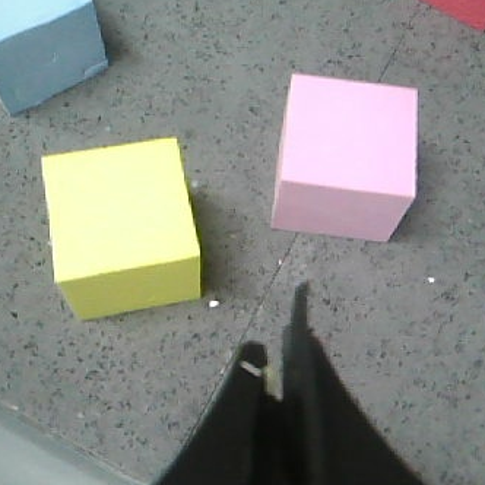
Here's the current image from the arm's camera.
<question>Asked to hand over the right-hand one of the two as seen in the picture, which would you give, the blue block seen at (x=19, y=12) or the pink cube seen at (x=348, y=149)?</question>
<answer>the pink cube</answer>
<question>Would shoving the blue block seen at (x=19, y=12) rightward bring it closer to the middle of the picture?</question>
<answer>yes</answer>
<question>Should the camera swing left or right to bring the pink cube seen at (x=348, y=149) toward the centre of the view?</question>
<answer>right</answer>
